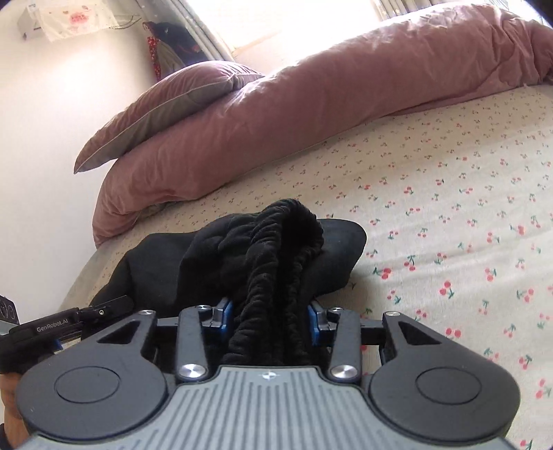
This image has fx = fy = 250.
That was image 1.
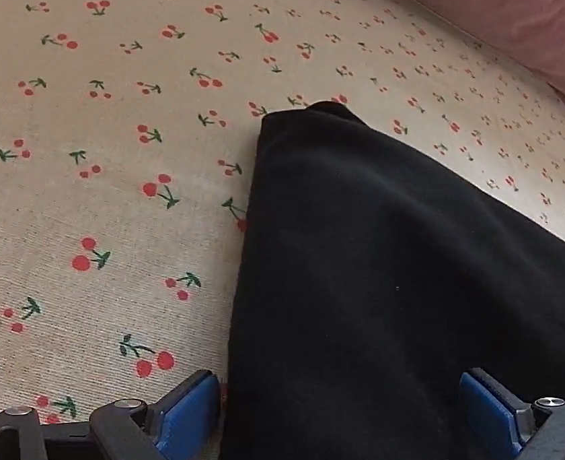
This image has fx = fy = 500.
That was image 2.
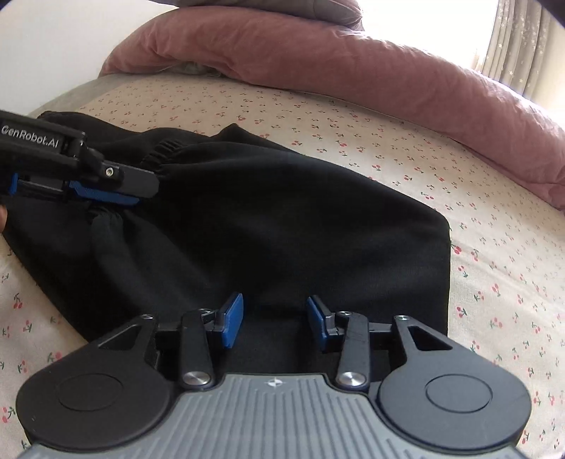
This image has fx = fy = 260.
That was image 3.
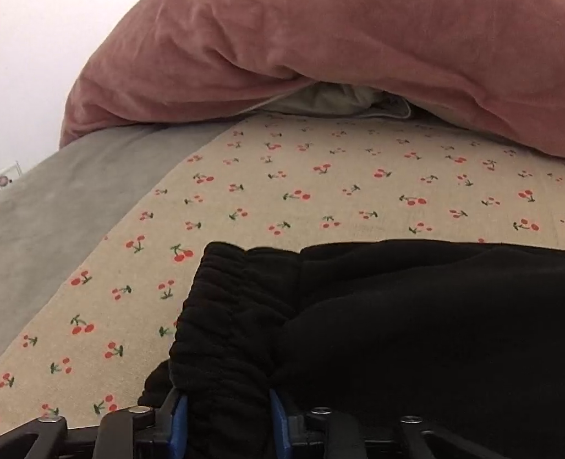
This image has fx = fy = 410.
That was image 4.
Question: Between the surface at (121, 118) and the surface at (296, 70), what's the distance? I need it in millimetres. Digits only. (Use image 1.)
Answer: 518

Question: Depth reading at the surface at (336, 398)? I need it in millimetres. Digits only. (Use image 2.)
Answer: 130

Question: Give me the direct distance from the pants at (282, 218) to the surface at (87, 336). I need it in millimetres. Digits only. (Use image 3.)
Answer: 144

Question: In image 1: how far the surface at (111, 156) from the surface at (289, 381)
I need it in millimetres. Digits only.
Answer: 882

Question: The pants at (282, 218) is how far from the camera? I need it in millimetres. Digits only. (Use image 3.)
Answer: 166

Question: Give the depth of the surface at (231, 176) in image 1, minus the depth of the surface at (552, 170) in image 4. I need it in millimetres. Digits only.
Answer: 291

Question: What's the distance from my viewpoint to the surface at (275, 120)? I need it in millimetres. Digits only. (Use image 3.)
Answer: 369

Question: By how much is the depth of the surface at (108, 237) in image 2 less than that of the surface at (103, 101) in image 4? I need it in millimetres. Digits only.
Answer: 272

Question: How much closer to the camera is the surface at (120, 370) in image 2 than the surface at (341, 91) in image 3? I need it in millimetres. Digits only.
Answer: 295

